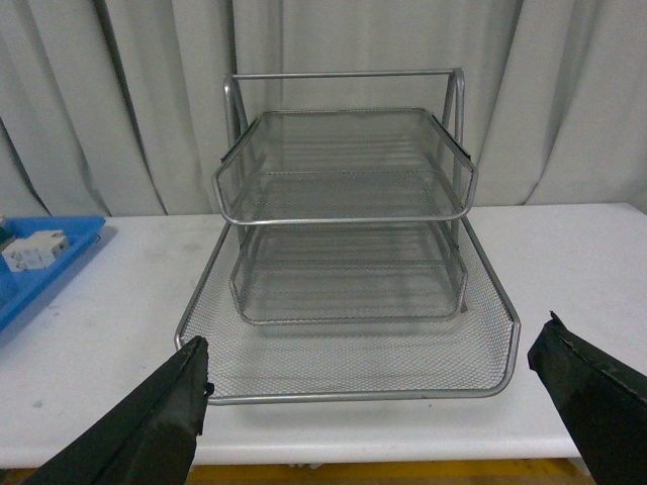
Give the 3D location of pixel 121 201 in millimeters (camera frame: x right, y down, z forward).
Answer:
(-371, -84, 736)

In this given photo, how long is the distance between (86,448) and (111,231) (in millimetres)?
727

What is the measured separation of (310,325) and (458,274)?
18.2cm

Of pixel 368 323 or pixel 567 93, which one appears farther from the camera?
pixel 567 93

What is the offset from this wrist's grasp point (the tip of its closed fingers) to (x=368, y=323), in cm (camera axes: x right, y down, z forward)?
(4.6, 7.0, 38.8)

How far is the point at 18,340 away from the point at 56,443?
0.604 feet

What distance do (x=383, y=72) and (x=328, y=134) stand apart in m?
0.131

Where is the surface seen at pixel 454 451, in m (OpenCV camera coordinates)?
(0.115, 0.179, 0.351)

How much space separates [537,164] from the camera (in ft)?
2.253

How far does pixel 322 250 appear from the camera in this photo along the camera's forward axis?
0.629 metres

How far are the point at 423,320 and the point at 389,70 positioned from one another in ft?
1.241

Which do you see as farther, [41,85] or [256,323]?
[41,85]

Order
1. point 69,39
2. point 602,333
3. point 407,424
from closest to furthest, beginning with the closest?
point 407,424 → point 602,333 → point 69,39

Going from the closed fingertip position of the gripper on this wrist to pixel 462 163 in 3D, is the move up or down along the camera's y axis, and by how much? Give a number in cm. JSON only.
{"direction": "up", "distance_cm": 10.8}

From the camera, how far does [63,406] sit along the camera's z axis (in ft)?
1.320

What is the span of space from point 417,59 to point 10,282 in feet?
2.264

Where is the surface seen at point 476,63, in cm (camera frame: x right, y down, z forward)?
(22.9, -27.6, 59.8)

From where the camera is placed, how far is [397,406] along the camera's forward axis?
386mm

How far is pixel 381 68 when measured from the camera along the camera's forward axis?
610mm

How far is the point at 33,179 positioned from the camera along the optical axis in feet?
2.332

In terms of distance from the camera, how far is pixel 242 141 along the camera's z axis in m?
0.496

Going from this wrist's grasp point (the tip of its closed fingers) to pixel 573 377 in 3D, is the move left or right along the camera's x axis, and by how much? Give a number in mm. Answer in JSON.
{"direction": "right", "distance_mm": 43}

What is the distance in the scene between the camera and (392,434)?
362 mm

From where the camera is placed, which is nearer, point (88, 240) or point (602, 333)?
point (602, 333)

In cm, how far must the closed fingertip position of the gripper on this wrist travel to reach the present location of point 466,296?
31.1

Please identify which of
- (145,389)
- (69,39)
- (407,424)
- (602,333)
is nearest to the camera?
(145,389)

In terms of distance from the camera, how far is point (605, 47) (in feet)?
1.859
